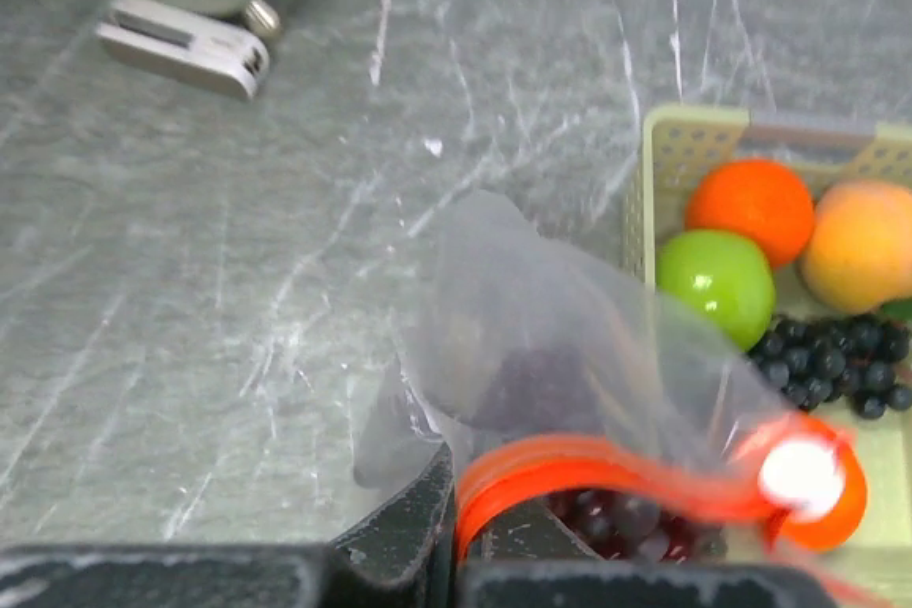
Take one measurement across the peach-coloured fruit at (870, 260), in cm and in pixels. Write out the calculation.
Actual size ≈ 7.8 cm
Edge pixels: (870, 182), (870, 310)
Apparent size = 310 − 182 = 128 px
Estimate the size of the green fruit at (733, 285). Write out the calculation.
Actual size ≈ 7.3 cm
Edge pixels: (670, 238), (772, 314)
Apparent size = √((772 − 670)² + (314 − 238)²) = 127 px
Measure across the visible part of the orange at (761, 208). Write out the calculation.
Actual size ≈ 7.6 cm
Edge pixels: (701, 181), (812, 232)
Apparent size = √((812 − 701)² + (232 − 181)²) = 122 px
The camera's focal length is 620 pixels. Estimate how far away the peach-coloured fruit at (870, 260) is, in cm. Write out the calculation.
Distance = focal length × actual size ÷ apparent size = 620 × 7.8 ÷ 128 = 37.8 cm
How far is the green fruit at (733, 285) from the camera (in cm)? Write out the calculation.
Distance = focal length × actual size ÷ apparent size = 620 × 7.3 ÷ 127 = 35.6 cm
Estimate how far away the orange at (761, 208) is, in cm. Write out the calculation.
Distance = focal length × actual size ÷ apparent size = 620 × 7.6 ÷ 122 = 38.6 cm
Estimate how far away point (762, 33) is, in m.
0.480
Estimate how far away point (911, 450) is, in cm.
40.1
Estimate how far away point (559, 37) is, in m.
0.462
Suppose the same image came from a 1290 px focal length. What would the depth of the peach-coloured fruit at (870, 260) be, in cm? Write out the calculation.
Distance = focal length × actual size ÷ apparent size = 1290 × 7.8 ÷ 128 = 78.6 cm
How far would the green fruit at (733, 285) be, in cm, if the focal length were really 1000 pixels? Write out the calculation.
Distance = focal length × actual size ÷ apparent size = 1000 × 7.3 ÷ 127 = 57.5 cm
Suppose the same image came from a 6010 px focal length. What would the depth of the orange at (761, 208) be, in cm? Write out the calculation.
Distance = focal length × actual size ÷ apparent size = 6010 × 7.6 ÷ 122 = 374.4 cm
